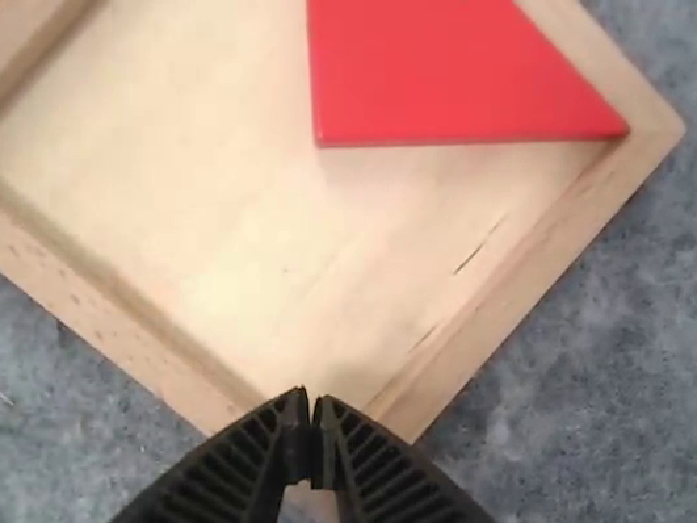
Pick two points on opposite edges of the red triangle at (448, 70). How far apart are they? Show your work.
Real size: about 5.6 cm
Edges: (310, 74), (574, 67)
Size in the image = sqrt((574 - 310)^2 + (74 - 67)^2) = 264 px
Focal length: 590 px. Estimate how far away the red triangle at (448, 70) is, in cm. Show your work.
Depth = focal length * real size / size in the image = 590 * 5.6 / 264 = 12.5 cm
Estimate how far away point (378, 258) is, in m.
0.135
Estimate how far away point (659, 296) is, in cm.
14.6
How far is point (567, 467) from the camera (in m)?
0.149
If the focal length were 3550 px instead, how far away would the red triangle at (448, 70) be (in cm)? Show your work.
Depth = focal length * real size / size in the image = 3550 * 5.6 / 264 = 75.3 cm
